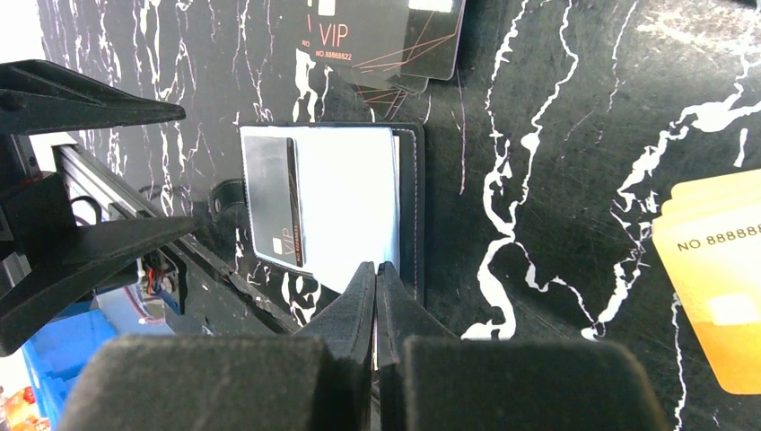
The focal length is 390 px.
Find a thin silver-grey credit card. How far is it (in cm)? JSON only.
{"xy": [267, 152], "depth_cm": 24.8}
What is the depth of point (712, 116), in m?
0.120
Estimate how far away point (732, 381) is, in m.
0.116
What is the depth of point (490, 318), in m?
0.187
